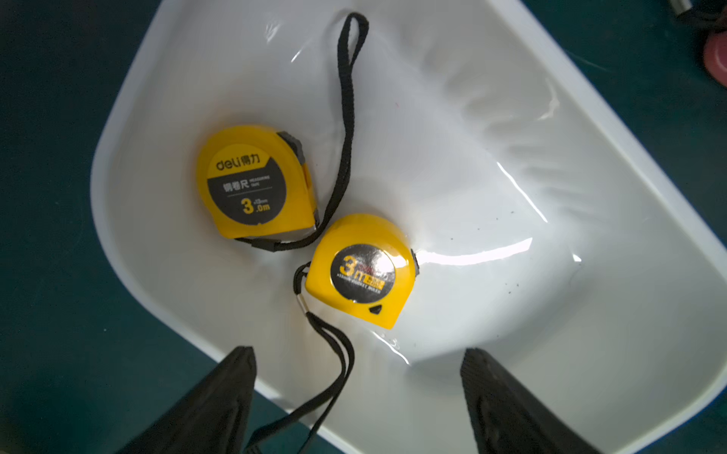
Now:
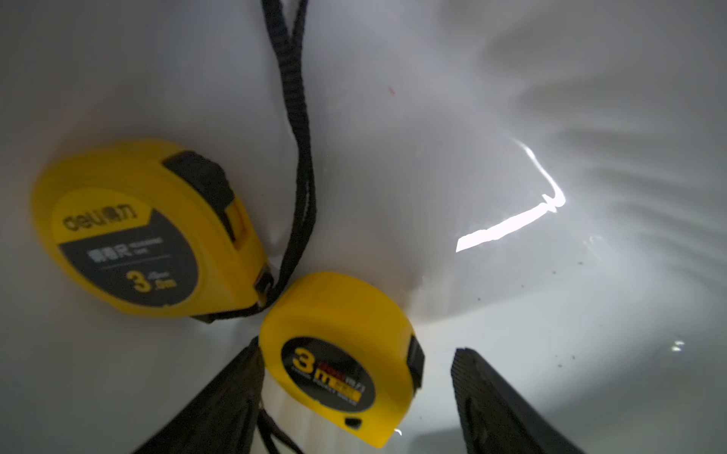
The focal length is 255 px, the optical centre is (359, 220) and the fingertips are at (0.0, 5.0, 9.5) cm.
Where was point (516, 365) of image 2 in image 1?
[480, 294]
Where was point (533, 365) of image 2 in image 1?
[492, 293]
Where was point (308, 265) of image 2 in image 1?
[342, 212]
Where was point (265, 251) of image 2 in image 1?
[314, 204]
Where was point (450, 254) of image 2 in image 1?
[435, 207]
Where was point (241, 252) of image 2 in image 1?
[309, 191]
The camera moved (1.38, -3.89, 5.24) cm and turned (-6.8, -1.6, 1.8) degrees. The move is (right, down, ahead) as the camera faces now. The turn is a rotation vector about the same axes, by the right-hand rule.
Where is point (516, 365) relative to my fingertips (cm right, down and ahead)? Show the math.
Match in image 1: (480, 294)
Lens distortion: small
Corrected for the turn = (480, 294) rotated by (6.8, 1.6, -1.8) degrees = (487, 259)
Parallax in y = 259 − 365 = -106 px
Pixels from centre = 259 − 220 = 39 px
Depth = (focal length × move down − pixels from centre × move ahead) / parallax = (255 × (-3.89) − 39 × 5.24) / (-106) = (-991.95 − 204.36) / (-106) = -1196.31 / (-106) = 11.3 cm
Right of the camera ≈ 7.0 cm
Down from the camera ≈ 6.0 cm
Offset = (right, down, depth) − fingertips = (7.0, 6.0, 11.3) − (0.0, 5.0, 9.5) = (7.0, 1.0, 1.8) cm
Between the fingers? no
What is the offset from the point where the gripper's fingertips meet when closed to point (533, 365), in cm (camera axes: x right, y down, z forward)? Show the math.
Match in image 1: (492, 293)
Lens distortion: small
Corrected for the turn = (492, 293) rotated by (6.8, 1.6, -1.8) degrees = (499, 258)
Parallax in y = 258 − 365 = -107 px
Pixels from centre = 258 − 220 = 38 px
Depth = (focal length × move down − pixels from centre × move ahead) / parallax = (255 × (-3.89) − 38 × 5.24) / (-107) = (-991.95 − 199.12) / (-107) = -1191.07 / (-107) = 11.1 cm
Right of the camera ≈ 7.6 cm
Down from the camera ≈ 5.9 cm
Offset = (right, down, depth) − fingertips = (7.6, 5.9, 11.1) − (0.0, 5.0, 9.5) = (7.6, 0.9, 1.6) cm
Between the fingers? no
